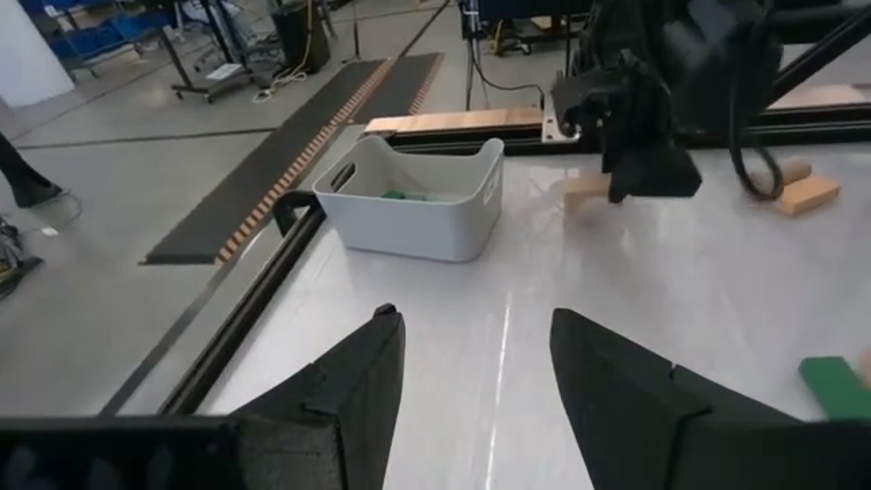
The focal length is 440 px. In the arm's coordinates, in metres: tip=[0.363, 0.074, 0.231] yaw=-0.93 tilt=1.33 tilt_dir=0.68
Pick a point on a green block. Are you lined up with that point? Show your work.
Green block: pixel (833, 381)
Spot straight below the gripper: below the image
Gap right in the image ≈ 0.227 m
Gap up in the image ≈ 0.117 m
Image right, in the arm's axes = (cos(yaw), sin(yaw)) = (cos(-0.93), sin(-0.93)) = (0.598, -0.802)
Image up, in the arm's axes = (-sin(yaw), cos(yaw)) = (0.802, 0.598)
Move = gap right · image right + gap up · image up = 0.227 · (0.598, -0.802) + 0.117 · (0.802, 0.598) = (0.230, -0.112) m
Target = tip + move = (0.363, 0.074) + (0.230, -0.112) = (0.593, -0.038) m
Length of the move = √(0.230² + (-0.112)²) = 0.256 m
Lined up (within 0.02 m)? 0.256 ≥ 0.02, so no
